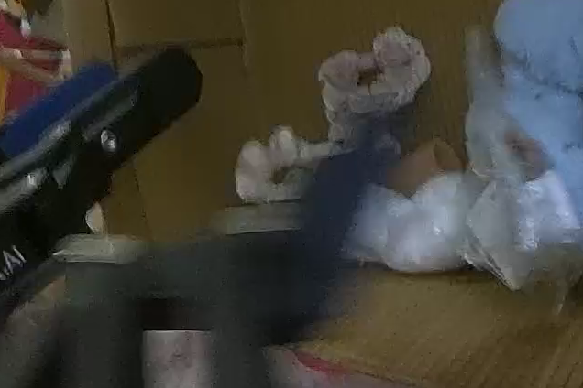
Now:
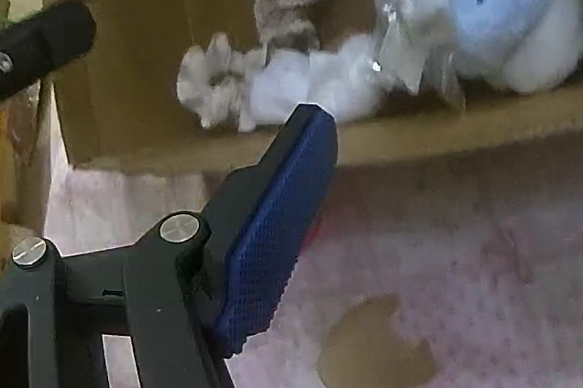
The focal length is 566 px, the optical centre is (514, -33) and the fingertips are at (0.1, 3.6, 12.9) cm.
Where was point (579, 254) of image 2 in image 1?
out of view
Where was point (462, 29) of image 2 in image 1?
out of view
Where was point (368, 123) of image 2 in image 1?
[453, 279]
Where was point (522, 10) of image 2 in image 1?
out of view
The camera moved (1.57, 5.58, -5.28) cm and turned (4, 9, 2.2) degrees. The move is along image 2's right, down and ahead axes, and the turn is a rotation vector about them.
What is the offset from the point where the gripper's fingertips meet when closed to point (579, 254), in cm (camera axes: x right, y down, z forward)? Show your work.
Same point in image 1: out of view, so can't triangulate
Depth ~ 18.3 cm
Right of the camera ~ 2.3 cm
Down from the camera ~ 10.3 cm
From the fingertips = (right, down, depth) - fingertips = (2.3, 10.3, 18.3) - (0.1, 3.6, 12.9) = (2.2, 6.7, 5.4) cm
If I closed now, would that point be between the fingertips? no
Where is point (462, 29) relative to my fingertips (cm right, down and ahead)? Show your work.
Same point in image 1: out of view, so can't triangulate
Depth ~ 17.9 cm
Right of the camera = (x - centre x) * depth / focal length = (462 - 514) * 17.9 / 566 = -1.6 cm
Down from the camera = (y - centre y) * depth / focal length = (29 - (-33)) * 17.9 / 566 = 2.0 cm
From the fingertips = (right, down, depth) - fingertips = (-1.6, 2.0, 17.9) - (0.1, 3.6, 12.9) = (-1.7, -1.6, 5.0) cm
If I closed now, would that point be between the fingertips? no
